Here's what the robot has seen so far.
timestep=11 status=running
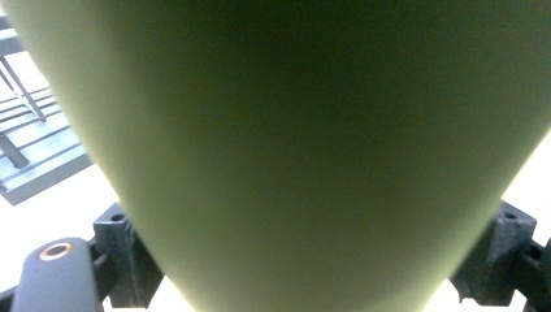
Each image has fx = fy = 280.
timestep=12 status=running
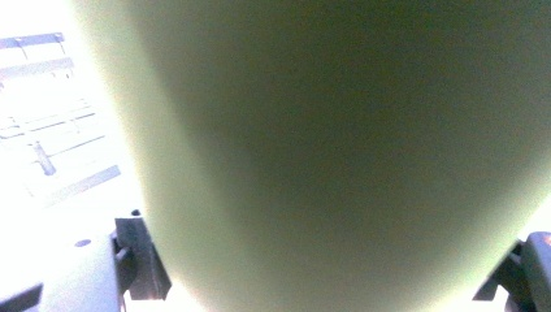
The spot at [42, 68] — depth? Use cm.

17.7 cm

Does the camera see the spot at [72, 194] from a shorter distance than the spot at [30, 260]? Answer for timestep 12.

no

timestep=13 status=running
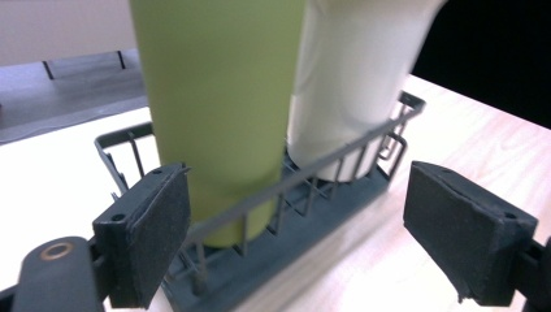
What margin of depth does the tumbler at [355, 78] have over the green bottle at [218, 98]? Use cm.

6.6 cm

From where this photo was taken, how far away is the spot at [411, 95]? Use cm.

24.0 cm

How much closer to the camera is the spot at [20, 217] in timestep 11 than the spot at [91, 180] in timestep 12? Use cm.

3.1 cm

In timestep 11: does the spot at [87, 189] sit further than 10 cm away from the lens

yes

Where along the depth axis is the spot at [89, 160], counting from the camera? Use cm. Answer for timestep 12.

23.1 cm

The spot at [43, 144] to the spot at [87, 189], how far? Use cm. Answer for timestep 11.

5.6 cm

